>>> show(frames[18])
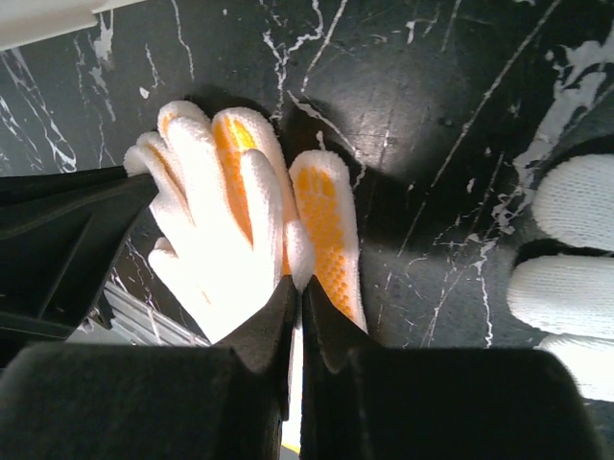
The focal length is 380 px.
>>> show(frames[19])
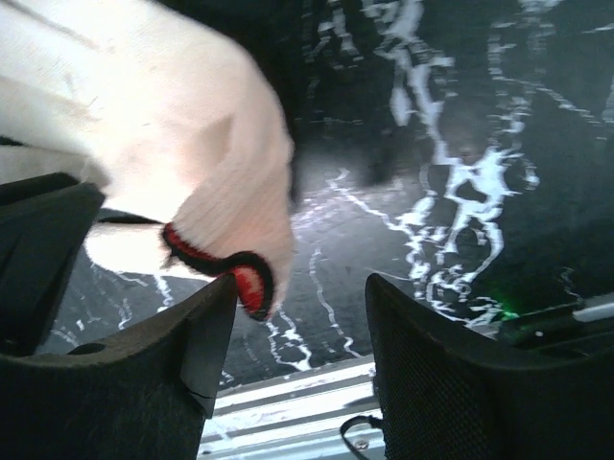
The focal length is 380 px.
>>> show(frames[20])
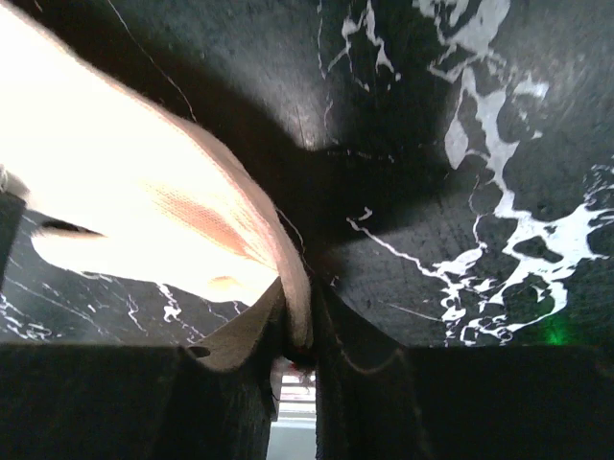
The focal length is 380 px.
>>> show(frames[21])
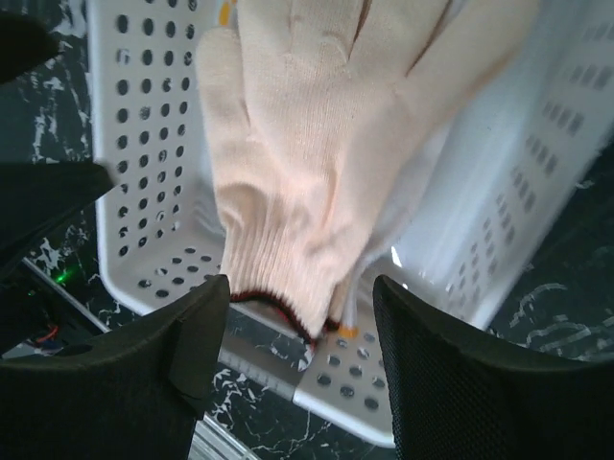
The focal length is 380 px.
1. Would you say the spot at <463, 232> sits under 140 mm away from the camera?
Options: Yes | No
No
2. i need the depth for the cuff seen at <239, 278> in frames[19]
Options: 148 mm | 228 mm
148 mm
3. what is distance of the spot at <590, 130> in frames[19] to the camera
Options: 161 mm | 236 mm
161 mm
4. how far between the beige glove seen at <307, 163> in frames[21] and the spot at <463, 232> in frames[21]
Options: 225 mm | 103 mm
103 mm
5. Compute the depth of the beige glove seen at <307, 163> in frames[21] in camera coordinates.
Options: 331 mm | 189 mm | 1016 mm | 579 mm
189 mm
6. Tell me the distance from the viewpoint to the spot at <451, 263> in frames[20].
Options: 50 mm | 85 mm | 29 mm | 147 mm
147 mm
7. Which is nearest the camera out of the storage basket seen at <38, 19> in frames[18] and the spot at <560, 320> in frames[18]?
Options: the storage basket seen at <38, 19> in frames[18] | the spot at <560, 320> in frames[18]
the storage basket seen at <38, 19> in frames[18]
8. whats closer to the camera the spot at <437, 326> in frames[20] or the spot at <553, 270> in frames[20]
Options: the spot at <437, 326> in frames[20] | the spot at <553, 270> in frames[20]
the spot at <553, 270> in frames[20]
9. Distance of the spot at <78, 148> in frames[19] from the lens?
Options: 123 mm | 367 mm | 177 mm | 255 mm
177 mm
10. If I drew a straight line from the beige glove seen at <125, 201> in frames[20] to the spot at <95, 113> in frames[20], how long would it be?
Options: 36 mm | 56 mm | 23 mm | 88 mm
36 mm
